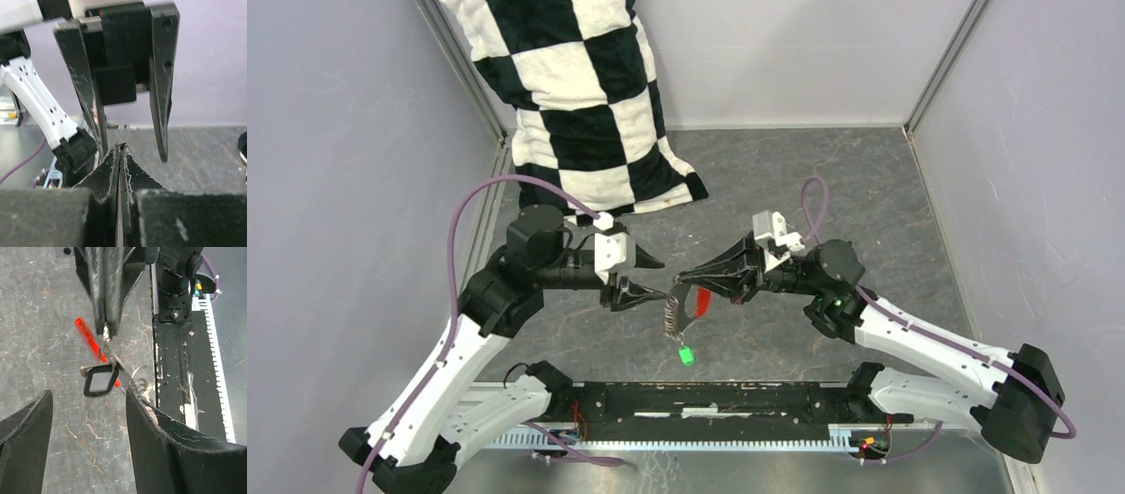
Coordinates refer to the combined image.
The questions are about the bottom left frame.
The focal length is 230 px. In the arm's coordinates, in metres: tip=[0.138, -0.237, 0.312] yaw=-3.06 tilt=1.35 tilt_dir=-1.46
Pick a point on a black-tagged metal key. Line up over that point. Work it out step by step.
Black-tagged metal key: at (99, 381)
Where the gripper would land: (114, 450)
Offset right in the image ~ 0.007 m, after correcting for the viewing angle (in raw pixels, the point is left of the landing spot)
Offset up in the image ~ 0.005 m
Image right, in the arm's axes = (cos(yaw), sin(yaw)) = (cos(-3.06), sin(-3.06)) = (-0.997, -0.082)
Image up, in the arm's axes = (-sin(yaw), cos(yaw)) = (0.082, -0.997)
Move = offset right * image right + offset up * image up = 0.007 * (-0.997, -0.082) + 0.005 * (0.082, -0.997) = (-0.007, -0.006) m
Target = tip + move = (0.138, -0.237) + (-0.007, -0.006) = (0.131, -0.243) m
Distance to move = sqrt((-0.007)**2 + (-0.006)**2) = 0.009 m
Lined up already (within 0.02 m)? 0.009 < 0.02, so yes
